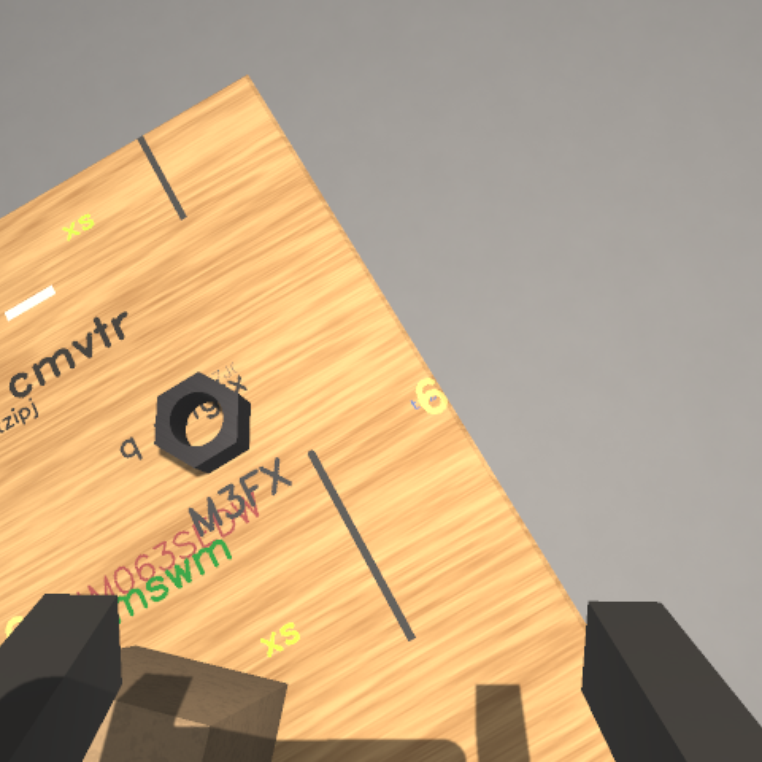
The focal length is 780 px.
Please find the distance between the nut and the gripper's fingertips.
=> ~7.8 in
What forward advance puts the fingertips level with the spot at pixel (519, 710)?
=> ~5.2 in
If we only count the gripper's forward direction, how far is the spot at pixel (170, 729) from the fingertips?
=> ~2.7 in
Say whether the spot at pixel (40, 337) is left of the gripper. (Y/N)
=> Y
